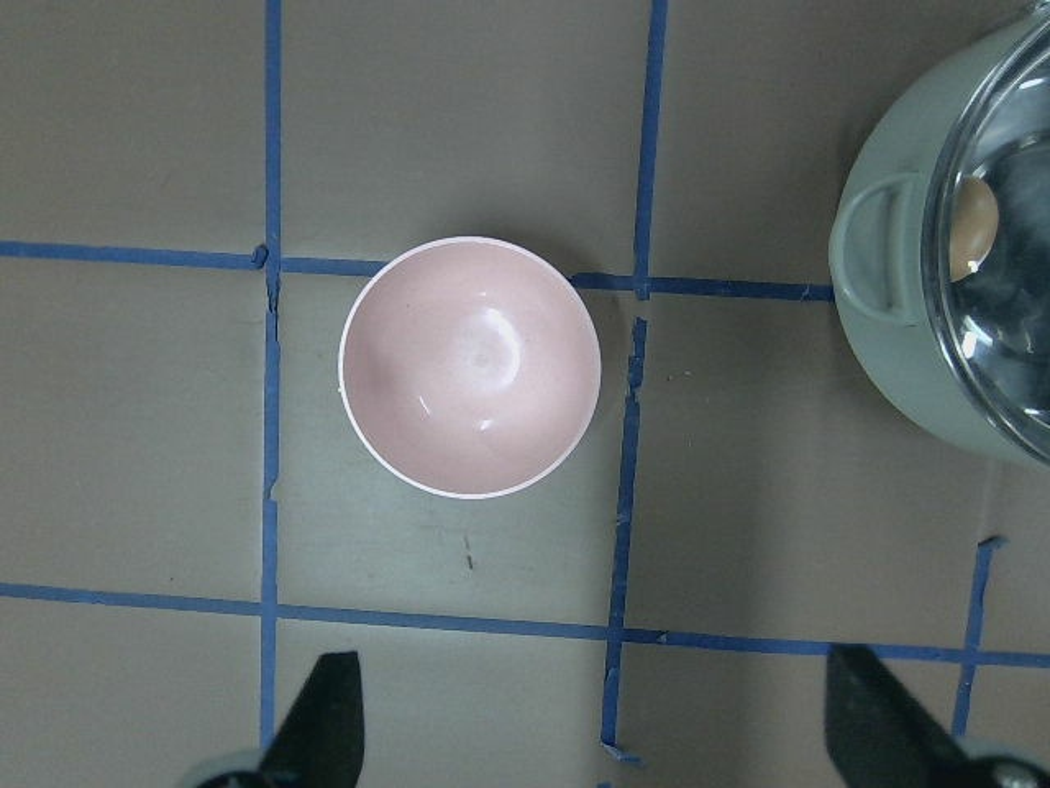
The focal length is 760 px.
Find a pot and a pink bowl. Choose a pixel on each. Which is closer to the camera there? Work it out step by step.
Pot: at (939, 253), depth: about 35.0 cm
Pink bowl: at (471, 360), depth: about 48.6 cm
Comparison: 35.0 < 48.6
Closer to the camera: pot
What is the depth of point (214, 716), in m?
0.538
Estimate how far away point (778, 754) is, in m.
0.525
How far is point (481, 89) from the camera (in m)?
0.471
